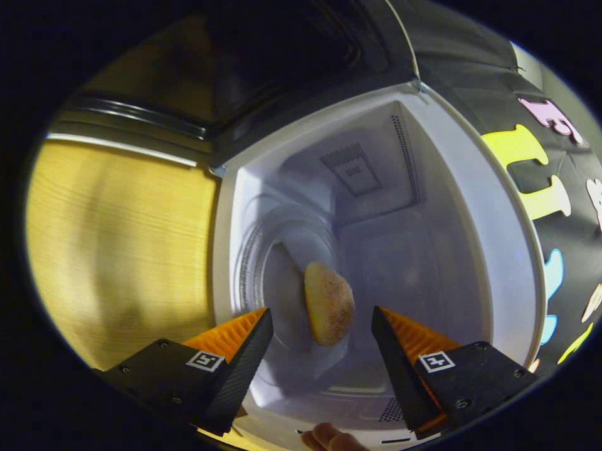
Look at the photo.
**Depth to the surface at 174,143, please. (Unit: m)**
That's 0.155 meters.

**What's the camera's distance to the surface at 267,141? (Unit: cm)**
Depth: 18.6 centimeters.

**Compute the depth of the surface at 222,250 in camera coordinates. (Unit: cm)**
The depth is 18.0 centimeters.

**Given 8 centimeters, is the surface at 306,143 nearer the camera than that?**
No.

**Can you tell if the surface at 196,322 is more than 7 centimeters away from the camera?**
Yes.

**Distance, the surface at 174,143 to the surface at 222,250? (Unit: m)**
I'd say 0.135 meters.

